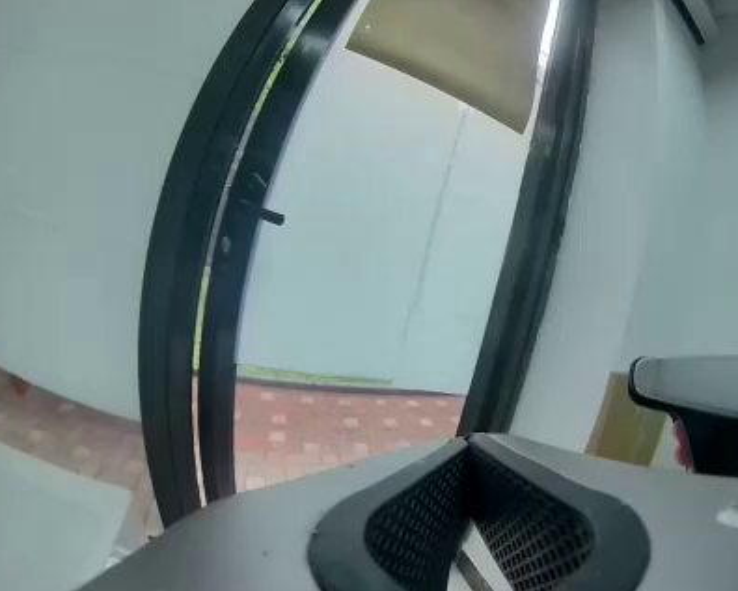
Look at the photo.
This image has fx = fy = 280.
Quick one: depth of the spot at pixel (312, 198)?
65.8 centimetres.
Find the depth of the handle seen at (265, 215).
63.6 centimetres.
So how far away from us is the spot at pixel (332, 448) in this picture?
166.6 centimetres.
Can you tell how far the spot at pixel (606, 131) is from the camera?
57.8 centimetres.
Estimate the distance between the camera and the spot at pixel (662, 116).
42.7 centimetres.
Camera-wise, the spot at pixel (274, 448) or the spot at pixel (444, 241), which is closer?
The spot at pixel (444, 241).
